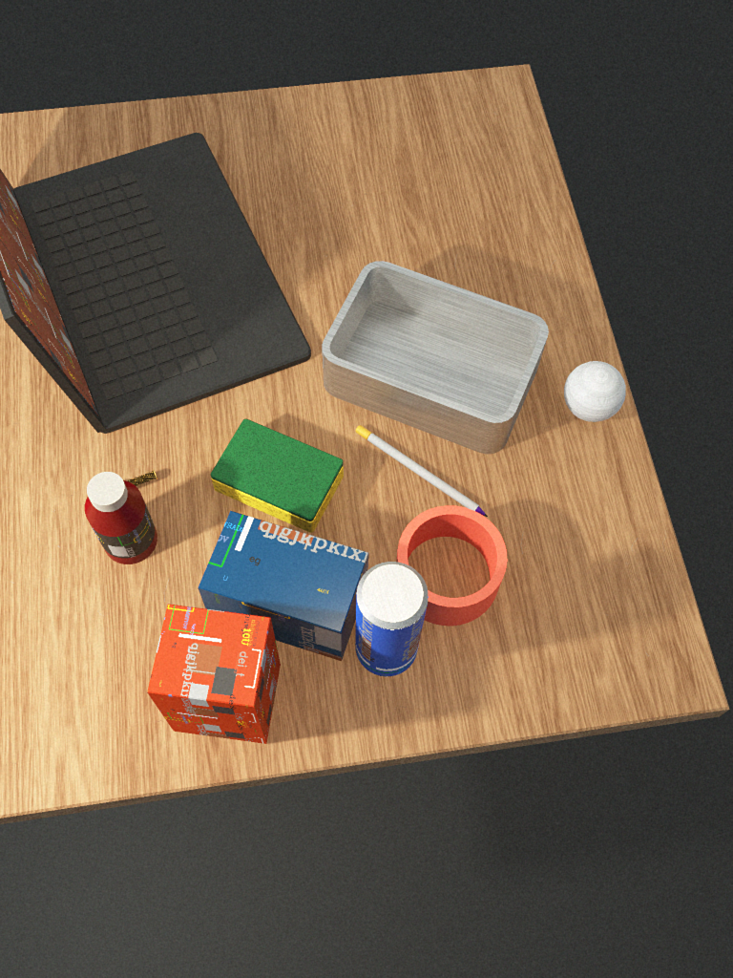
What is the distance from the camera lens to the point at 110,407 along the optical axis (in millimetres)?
945

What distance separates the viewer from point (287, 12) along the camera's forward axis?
98.14 inches

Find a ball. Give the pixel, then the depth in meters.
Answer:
[595, 392], 0.915 meters

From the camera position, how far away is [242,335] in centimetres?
98.4

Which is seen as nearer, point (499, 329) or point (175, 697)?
point (175, 697)

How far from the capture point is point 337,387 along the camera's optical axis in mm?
950

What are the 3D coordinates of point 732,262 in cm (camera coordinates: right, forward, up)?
(79.1, 217.2, 49.0)

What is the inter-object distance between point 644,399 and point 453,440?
3.864 feet

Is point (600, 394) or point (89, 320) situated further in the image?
point (89, 320)

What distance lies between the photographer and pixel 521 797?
1.669 m

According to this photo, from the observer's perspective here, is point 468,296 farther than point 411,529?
Yes

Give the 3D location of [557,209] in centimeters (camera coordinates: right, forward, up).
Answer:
(20.5, 107.7, 29.9)

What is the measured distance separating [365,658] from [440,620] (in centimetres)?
7.8

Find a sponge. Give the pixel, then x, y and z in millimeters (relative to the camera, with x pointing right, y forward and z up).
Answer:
(278,475), at (-79, 895, 12)

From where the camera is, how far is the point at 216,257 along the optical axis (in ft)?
3.365

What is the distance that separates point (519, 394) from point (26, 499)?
0.457 metres

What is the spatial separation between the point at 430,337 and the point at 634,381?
114.3 centimetres

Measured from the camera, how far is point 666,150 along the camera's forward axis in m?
2.312

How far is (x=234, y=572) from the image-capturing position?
804mm
